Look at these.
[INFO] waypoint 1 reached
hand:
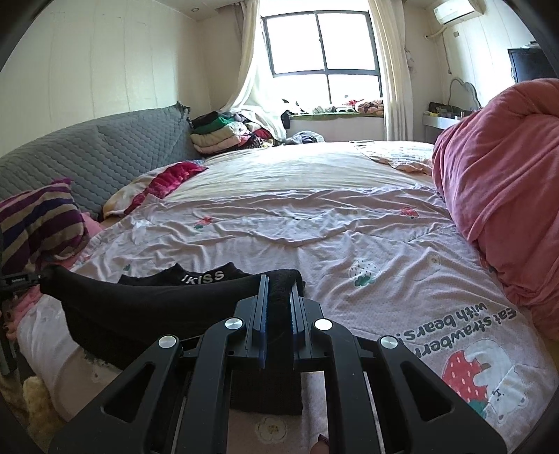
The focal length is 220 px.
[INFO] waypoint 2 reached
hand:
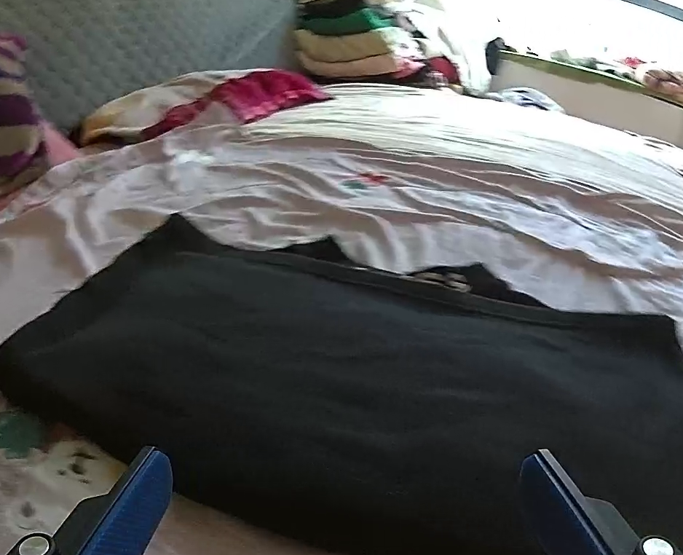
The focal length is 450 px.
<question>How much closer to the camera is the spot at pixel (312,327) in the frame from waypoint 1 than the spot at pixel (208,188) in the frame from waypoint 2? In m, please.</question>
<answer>0.488 m.</answer>
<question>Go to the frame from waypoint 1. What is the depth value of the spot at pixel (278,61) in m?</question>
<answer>2.629 m.</answer>
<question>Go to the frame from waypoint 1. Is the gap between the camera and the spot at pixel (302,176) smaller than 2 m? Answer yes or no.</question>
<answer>Yes.</answer>
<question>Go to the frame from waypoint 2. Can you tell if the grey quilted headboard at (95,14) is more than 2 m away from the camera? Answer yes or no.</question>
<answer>No.</answer>
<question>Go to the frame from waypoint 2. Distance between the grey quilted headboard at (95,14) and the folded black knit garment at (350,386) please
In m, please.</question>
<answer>1.202 m.</answer>
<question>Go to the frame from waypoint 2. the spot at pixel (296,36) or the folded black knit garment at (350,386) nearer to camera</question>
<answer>The folded black knit garment at (350,386).</answer>
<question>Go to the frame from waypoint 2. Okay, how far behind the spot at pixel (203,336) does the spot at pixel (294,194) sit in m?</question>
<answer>0.256 m.</answer>
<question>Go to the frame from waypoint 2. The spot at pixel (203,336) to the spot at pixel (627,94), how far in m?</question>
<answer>2.950 m.</answer>
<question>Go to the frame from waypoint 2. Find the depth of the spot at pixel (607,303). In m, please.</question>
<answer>0.335 m.</answer>
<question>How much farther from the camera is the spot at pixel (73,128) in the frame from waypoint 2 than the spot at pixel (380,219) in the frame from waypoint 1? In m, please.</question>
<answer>0.426 m.</answer>
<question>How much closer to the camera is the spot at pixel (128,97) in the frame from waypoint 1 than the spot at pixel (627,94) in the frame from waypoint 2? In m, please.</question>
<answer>0.997 m.</answer>
